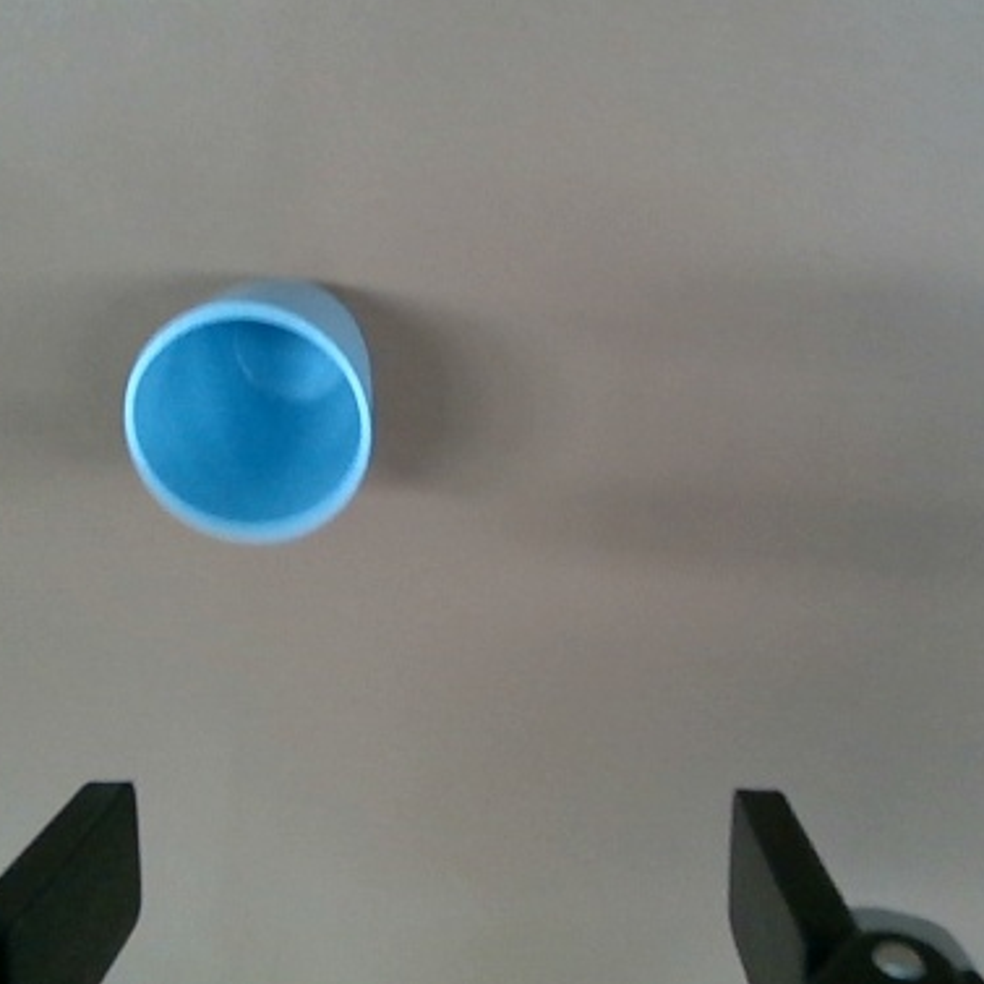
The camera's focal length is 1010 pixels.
Q1. How far does the arm still need to advance before the fingertips are even with the cup?
A1. 26.6 centimetres

Q2. Do I correct left or right to get aligned with the cup?
A2. left

